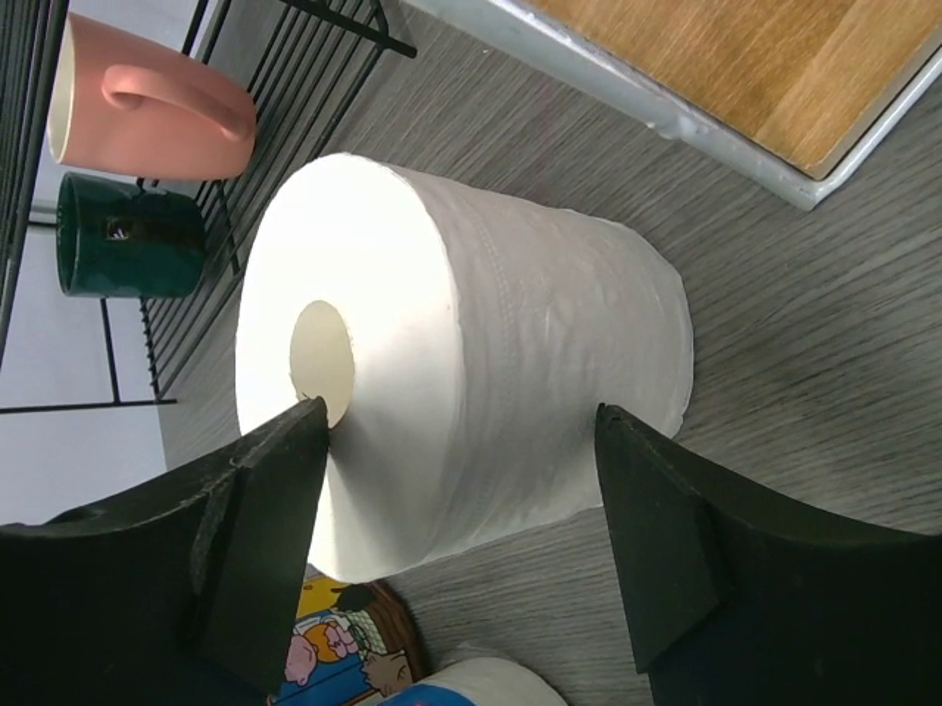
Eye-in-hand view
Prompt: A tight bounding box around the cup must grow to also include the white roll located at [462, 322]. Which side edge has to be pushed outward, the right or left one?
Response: right

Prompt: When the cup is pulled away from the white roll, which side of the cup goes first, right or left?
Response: left

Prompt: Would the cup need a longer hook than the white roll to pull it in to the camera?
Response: yes

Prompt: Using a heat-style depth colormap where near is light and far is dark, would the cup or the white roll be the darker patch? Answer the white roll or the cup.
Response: the cup

